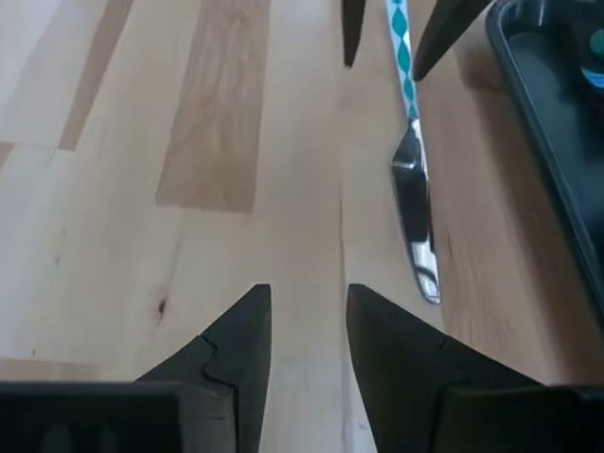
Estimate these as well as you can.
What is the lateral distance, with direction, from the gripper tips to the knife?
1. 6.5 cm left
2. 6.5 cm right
2

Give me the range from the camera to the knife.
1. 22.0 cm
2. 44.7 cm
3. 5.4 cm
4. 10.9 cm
1

